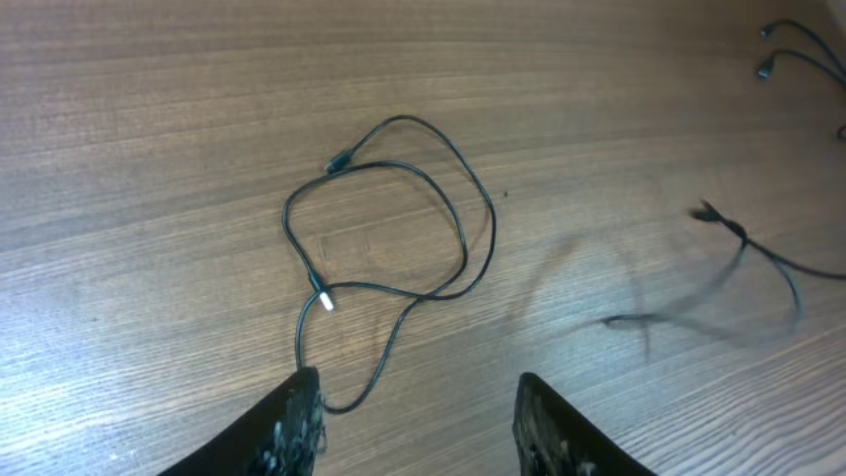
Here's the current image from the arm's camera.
Is the connector seen at (341, 159) left or right of the gripper, and by how much?

Seen from the wrist camera, the connector seen at (341, 159) is offset from the fingertips by 7.0 centimetres left.

How far forward of the tool tip is the connector seen at (341, 159), along the tool axis?

Along where the gripper points, the separation between its tips and the connector seen at (341, 159) is 28.8 centimetres.

